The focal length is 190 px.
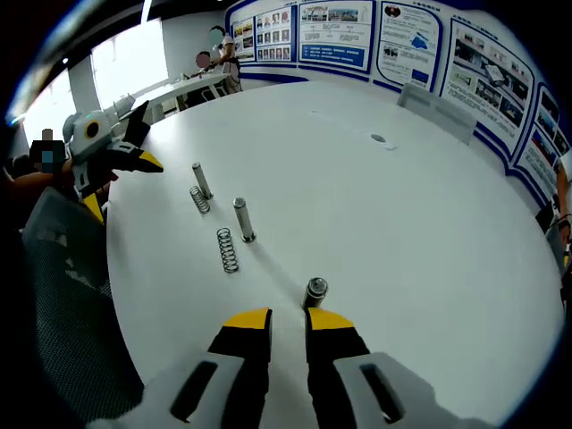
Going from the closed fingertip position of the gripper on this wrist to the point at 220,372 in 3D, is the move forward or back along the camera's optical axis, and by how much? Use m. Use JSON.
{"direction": "back", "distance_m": 0.081}

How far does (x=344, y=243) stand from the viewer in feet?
0.688

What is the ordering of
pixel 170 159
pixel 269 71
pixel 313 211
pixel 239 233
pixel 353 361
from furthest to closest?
1. pixel 269 71
2. pixel 170 159
3. pixel 313 211
4. pixel 239 233
5. pixel 353 361

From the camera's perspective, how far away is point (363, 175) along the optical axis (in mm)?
292

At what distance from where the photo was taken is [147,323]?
0.460 ft

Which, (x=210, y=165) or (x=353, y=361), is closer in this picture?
(x=353, y=361)

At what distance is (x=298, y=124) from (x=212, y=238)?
0.348 m

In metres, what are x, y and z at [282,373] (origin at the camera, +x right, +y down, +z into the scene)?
(-0.006, 0.131, 0.125)

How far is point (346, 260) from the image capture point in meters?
0.196

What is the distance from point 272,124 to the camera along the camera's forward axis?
0.417m

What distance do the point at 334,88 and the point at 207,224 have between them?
96.1 cm

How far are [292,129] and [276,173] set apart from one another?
0.592 ft

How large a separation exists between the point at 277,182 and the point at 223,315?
19.4 cm

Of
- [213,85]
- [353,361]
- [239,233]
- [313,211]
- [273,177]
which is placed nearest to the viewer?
[353,361]

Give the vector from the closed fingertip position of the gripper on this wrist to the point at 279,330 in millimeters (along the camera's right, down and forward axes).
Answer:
(-13, 36, 25)

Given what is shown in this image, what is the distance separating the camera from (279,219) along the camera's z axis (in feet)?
0.759

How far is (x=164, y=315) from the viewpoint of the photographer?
0.488 feet

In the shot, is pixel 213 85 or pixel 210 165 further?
pixel 213 85

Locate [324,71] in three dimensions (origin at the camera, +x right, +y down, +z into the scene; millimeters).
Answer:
(466, -1972, 1868)

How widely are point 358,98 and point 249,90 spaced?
49.8 cm

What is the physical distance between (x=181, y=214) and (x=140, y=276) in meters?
0.106

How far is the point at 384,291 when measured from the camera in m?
0.171

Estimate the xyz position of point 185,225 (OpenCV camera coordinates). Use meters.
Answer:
(-0.138, 0.005, 0.224)

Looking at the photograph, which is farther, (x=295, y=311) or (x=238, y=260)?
(x=238, y=260)

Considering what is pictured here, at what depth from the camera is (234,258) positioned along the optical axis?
0.196 metres

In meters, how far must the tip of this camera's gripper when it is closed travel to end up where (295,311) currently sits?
0.043

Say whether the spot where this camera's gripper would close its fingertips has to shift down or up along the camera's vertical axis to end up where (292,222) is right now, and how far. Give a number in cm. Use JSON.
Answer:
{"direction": "up", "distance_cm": 6.0}
